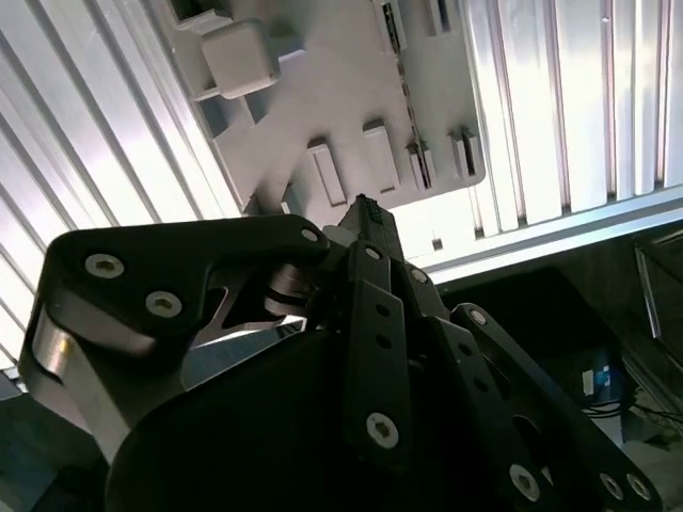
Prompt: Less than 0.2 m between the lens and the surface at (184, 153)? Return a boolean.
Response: false

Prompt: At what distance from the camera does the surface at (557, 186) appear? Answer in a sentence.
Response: Along the camera's viewing axis, the surface at (557, 186) is 0.367 m out.

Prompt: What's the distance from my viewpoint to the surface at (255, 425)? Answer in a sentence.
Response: The surface at (255, 425) lies at roughly 0.067 m from the camera.

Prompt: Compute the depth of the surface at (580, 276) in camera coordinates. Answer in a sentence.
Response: The distance from the camera to the surface at (580, 276) comes out to 1.305 m.

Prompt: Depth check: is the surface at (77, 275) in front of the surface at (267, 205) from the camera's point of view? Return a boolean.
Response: true

